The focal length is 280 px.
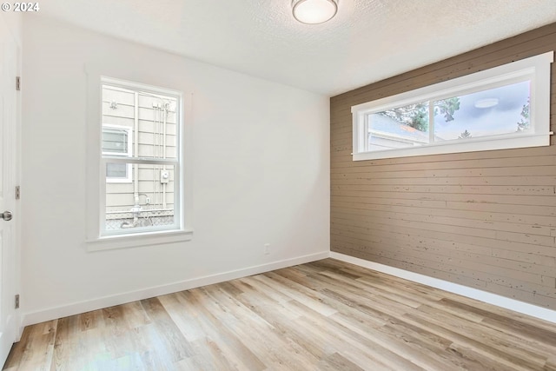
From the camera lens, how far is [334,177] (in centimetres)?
455

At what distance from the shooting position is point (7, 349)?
1.88 meters

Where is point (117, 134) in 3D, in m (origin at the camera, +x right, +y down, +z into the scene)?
(-1.65, -0.53, 2.87)

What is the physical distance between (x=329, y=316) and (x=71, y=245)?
2.42 metres

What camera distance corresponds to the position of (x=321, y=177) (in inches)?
178

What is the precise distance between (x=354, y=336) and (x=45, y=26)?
368 centimetres

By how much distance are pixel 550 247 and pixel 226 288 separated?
10.5 feet

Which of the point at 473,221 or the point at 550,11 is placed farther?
the point at 473,221

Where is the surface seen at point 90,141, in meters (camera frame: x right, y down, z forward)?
(-1.75, -0.41, 2.61)

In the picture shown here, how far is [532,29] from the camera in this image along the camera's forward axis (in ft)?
8.47

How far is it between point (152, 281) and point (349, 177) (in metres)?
3.01

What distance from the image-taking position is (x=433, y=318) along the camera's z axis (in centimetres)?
251

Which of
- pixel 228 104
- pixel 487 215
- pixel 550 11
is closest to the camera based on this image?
pixel 550 11

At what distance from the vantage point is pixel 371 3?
2.19 metres

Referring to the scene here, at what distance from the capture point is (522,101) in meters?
2.72

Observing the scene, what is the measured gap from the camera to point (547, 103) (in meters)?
2.52

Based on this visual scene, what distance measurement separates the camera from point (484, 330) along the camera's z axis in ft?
7.55

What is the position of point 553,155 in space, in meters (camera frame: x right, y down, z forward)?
(2.47, -0.26, 2.49)

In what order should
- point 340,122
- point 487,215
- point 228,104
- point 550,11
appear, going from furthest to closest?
point 340,122, point 228,104, point 487,215, point 550,11

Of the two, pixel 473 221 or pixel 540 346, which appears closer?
pixel 540 346

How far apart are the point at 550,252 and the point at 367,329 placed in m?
1.82

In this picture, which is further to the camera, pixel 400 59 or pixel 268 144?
pixel 268 144

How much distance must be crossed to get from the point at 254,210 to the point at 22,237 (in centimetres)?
228
